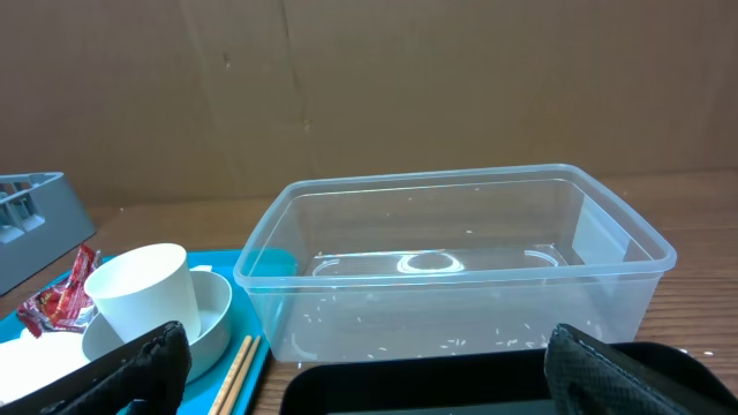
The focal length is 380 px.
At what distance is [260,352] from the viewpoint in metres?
0.34

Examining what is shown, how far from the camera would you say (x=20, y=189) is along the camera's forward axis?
601 millimetres

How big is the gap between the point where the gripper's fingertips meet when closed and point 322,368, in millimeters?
184

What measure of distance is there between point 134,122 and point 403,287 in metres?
0.58

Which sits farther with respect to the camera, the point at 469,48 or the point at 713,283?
the point at 469,48

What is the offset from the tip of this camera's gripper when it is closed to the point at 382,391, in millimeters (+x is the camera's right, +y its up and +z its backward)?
(12, -97, -170)

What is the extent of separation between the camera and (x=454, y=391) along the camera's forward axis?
0.26m

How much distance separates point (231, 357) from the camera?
0.33 meters

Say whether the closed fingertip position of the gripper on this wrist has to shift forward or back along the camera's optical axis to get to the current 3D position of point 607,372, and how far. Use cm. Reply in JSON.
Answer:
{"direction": "back", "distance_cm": 2.4}

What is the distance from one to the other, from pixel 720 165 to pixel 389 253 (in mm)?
539

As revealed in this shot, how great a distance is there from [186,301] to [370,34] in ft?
1.36

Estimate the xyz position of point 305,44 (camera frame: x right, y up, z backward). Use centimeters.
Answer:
(-8.8, 23.4, -53.9)

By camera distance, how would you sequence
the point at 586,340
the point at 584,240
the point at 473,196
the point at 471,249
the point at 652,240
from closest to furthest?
the point at 586,340 < the point at 652,240 < the point at 584,240 < the point at 473,196 < the point at 471,249

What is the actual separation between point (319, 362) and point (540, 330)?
0.18 metres

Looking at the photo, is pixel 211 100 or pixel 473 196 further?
pixel 211 100

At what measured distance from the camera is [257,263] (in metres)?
0.31

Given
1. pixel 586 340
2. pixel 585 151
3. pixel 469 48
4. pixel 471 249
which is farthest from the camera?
pixel 585 151

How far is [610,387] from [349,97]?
542 mm

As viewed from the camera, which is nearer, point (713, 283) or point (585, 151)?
point (713, 283)

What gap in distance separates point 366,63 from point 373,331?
393 millimetres

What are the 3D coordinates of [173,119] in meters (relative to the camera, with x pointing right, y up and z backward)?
(-0.317, 0.143, -0.613)

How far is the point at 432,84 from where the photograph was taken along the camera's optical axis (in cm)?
55.0

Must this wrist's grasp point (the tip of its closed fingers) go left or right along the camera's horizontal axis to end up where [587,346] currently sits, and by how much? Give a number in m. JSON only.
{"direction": "right", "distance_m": 0.047}

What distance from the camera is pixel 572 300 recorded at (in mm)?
269

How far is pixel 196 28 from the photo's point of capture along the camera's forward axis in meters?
0.54

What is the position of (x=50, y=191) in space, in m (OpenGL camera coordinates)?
(-0.455, 0.020, -0.534)

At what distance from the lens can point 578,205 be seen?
0.38 meters
